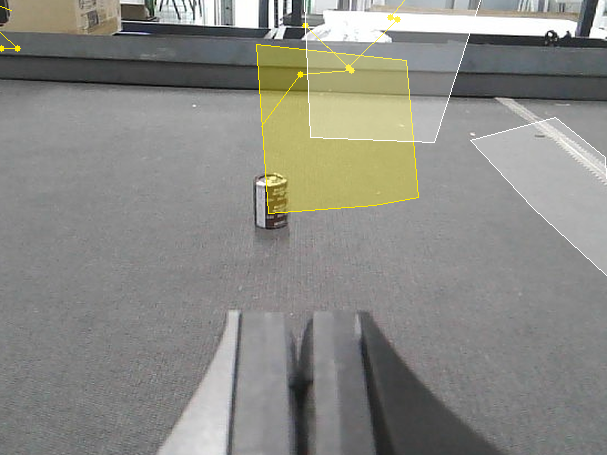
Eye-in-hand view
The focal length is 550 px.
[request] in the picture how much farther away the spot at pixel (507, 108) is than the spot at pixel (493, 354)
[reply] Along the optical axis, the spot at pixel (507, 108) is offset behind the spot at pixel (493, 354) by 502 millimetres.
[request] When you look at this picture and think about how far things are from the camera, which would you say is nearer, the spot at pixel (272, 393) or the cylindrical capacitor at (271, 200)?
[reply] Comparing the spot at pixel (272, 393) with the cylindrical capacitor at (271, 200), the nearer to the camera is the spot at pixel (272, 393).
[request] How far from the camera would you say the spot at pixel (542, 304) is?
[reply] Looking through the camera, the spot at pixel (542, 304) is about 394 millimetres away.
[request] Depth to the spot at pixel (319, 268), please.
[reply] From the viewpoint of this photo, the spot at pixel (319, 268) is 425 millimetres away.
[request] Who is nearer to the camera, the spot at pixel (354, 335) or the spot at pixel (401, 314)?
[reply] Of the spot at pixel (354, 335) and the spot at pixel (401, 314), nearest the camera position is the spot at pixel (354, 335).
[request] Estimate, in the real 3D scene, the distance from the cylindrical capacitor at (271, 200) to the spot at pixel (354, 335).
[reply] The cylindrical capacitor at (271, 200) and the spot at pixel (354, 335) are 366 millimetres apart.
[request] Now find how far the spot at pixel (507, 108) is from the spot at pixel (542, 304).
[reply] Measured in 3D, the distance from the spot at pixel (542, 304) to the spot at pixel (507, 108) is 533 millimetres.
